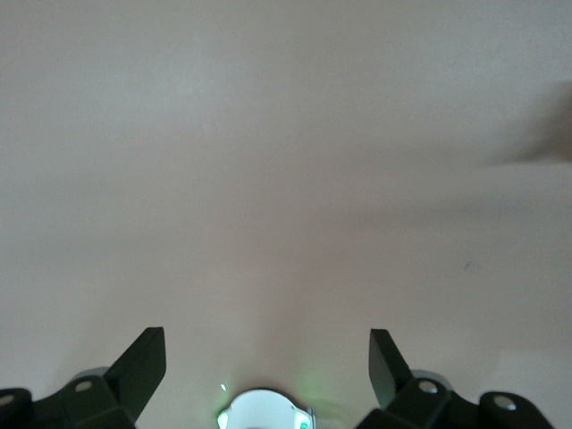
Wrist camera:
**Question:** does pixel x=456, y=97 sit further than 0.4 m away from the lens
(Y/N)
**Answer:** Y

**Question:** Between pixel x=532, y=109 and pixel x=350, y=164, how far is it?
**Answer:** 28.0 cm

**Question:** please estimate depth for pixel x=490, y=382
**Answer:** 65.8 cm

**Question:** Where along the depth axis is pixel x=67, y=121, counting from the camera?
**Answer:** 55.7 cm

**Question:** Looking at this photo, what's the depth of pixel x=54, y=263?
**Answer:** 63.4 cm

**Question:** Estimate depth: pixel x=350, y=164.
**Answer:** 55.3 cm

